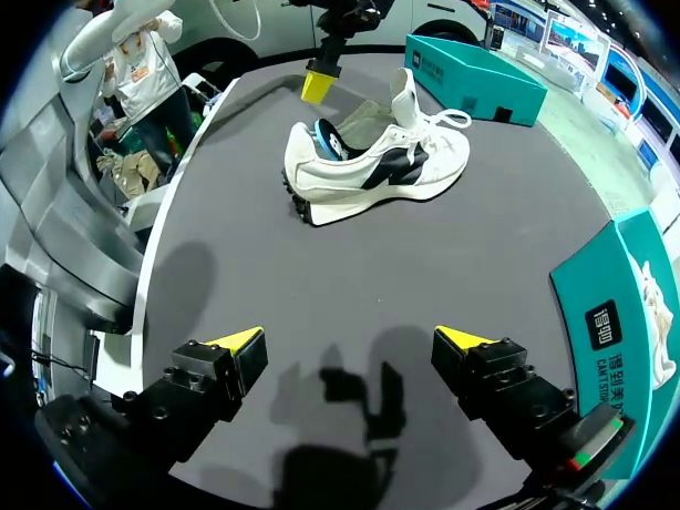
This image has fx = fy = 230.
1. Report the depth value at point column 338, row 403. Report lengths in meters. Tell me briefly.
Around 0.207 metres.
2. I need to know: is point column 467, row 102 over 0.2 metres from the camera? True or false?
True.
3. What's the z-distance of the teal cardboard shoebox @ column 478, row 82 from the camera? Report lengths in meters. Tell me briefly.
Looks like 0.337 metres.
